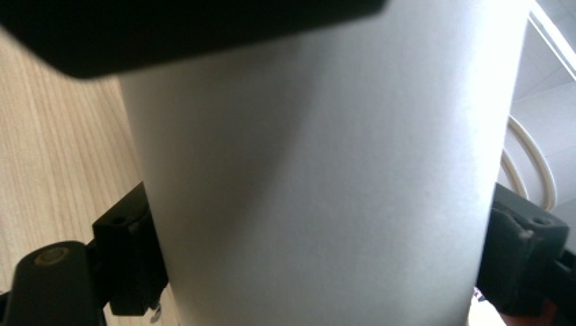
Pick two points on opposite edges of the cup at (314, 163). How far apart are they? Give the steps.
Real span ≈ 6.8 cm
Opposite edges: (140, 163), (499, 163)
Apparent span = 499 - 140 = 359 px
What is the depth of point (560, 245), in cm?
6.1
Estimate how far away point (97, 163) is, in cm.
19.7
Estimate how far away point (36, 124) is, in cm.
17.0
